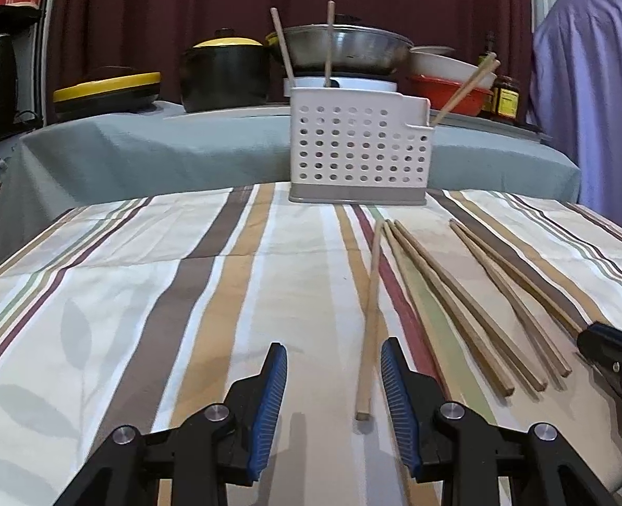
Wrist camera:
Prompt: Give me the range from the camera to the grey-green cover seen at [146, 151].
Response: about 0.515 m

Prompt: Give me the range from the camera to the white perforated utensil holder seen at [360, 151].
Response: about 0.377 m

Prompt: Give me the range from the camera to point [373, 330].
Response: about 0.184 m

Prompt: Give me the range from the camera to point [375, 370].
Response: about 0.157 m

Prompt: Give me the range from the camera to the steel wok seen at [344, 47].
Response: about 0.512 m

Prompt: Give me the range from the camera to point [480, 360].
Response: about 0.157 m

